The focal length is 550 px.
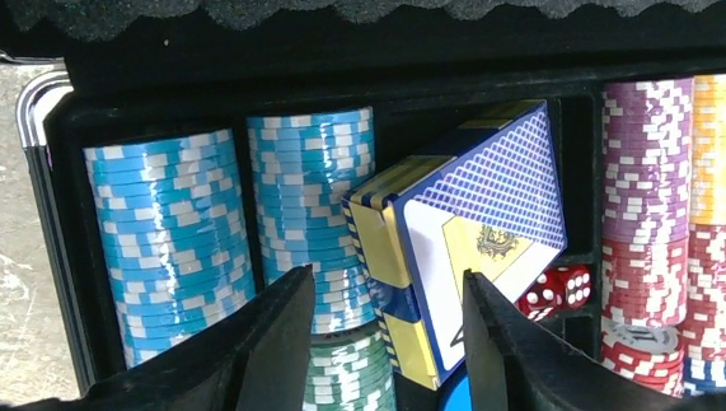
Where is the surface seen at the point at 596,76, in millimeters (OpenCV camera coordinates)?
(87, -48, 194)

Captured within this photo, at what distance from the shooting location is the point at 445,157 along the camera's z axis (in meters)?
0.168

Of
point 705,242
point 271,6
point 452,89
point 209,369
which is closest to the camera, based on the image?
point 209,369

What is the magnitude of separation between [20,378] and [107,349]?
0.161 feet

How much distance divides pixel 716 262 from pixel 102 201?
0.246 m

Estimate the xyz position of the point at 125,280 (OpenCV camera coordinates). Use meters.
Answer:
(-0.064, 0.020, 0.155)

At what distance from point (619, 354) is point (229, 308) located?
173mm

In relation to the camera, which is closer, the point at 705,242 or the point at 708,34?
the point at 708,34

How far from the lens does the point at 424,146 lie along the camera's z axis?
0.184 m

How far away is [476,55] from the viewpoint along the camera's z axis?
0.588 ft

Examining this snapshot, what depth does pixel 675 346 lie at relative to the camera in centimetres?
23.3

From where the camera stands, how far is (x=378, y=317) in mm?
178

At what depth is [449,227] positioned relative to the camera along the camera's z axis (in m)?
0.167

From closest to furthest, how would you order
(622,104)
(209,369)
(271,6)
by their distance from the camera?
1. (209,369)
2. (271,6)
3. (622,104)

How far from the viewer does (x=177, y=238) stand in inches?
5.95

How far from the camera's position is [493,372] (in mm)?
89

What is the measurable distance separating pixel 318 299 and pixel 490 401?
8.4 centimetres

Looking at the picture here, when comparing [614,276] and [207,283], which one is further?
[614,276]

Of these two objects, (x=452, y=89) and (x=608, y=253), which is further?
(x=608, y=253)

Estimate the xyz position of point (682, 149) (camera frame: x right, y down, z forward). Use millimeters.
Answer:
(129, -23, 208)

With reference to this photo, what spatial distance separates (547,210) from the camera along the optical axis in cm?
20.8

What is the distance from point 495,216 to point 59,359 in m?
0.153

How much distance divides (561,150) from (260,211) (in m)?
0.138
